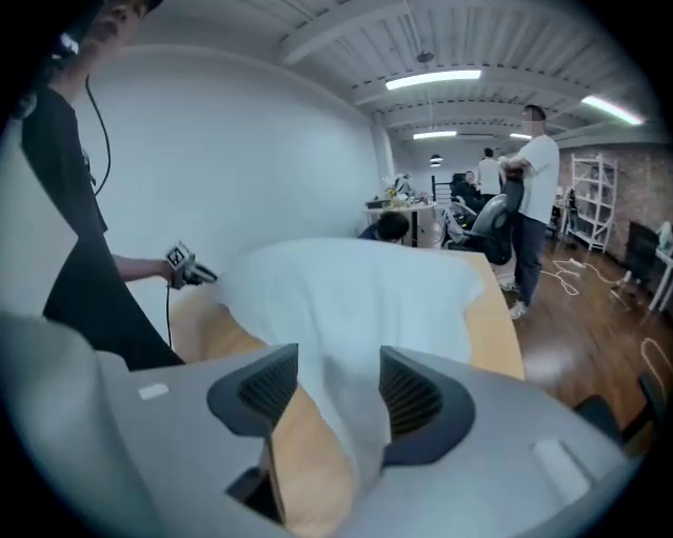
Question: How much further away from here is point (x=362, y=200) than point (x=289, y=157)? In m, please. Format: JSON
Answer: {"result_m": 1.6}

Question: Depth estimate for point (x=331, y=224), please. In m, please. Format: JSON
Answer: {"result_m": 2.3}

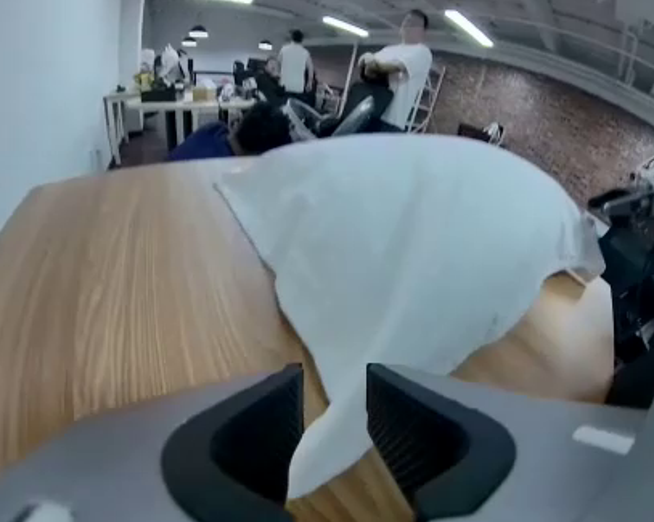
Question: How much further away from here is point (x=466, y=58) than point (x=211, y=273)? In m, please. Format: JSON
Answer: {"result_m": 3.5}

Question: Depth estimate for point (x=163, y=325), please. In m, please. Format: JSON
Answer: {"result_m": 0.2}

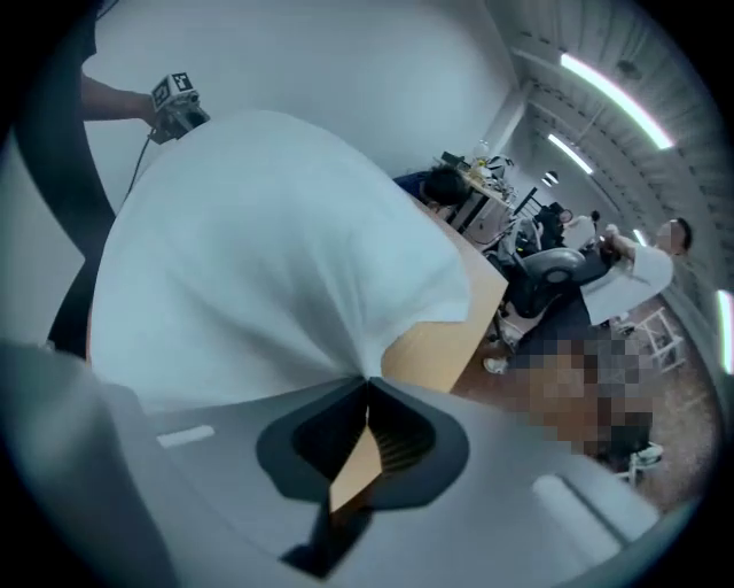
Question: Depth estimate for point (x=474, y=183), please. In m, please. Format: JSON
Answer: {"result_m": 1.2}

